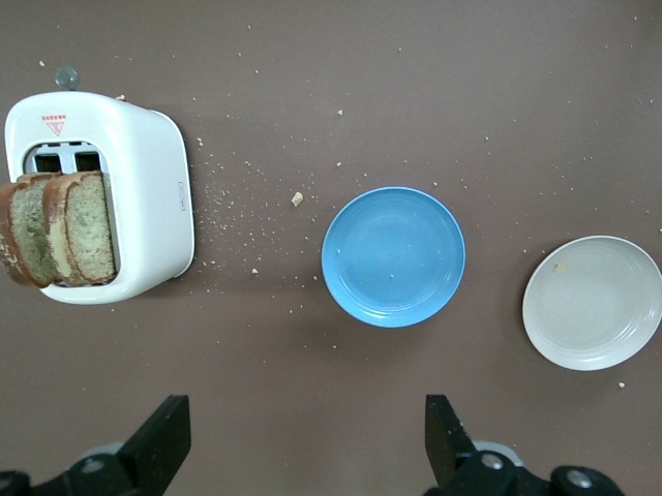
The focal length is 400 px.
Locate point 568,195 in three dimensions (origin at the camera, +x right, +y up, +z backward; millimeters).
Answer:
(327, 80, -557)

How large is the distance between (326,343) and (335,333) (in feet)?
0.071

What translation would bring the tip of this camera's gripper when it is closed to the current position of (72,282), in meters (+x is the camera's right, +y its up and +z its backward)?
(-0.248, 0.033, -0.227)

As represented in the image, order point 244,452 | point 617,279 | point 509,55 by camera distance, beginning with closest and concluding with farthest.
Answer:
1. point 509,55
2. point 617,279
3. point 244,452

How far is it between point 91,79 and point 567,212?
2.243 feet

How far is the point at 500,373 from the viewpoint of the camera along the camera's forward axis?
60.3 centimetres

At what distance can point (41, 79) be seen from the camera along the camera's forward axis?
0.543 metres

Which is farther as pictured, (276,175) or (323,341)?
(323,341)

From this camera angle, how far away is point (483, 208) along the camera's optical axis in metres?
0.562

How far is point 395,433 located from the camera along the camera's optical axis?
625mm

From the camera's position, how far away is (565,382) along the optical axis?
603mm

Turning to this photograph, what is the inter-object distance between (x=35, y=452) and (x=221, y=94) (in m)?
0.637

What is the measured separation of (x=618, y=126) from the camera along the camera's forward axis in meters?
0.540

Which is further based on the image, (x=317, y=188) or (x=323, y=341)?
(x=323, y=341)

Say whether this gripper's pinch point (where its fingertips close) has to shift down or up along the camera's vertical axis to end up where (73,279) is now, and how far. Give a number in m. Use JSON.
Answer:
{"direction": "up", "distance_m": 0.036}

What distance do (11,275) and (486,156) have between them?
560mm

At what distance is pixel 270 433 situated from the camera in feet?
2.063

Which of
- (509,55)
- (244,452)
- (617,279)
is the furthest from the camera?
(244,452)

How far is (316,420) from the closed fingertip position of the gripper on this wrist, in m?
0.500

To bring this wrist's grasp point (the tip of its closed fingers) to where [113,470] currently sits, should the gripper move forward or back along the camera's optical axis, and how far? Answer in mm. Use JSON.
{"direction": "back", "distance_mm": 63}

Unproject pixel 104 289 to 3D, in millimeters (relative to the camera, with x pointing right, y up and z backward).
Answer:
(-246, -40, -427)

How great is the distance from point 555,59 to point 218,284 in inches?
21.99

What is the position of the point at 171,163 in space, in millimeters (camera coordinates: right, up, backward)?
(-203, 111, -497)

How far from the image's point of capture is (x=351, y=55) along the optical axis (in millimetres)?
531

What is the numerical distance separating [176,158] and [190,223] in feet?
0.295

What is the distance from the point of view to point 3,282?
59.4 centimetres

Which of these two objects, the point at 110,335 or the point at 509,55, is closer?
the point at 509,55
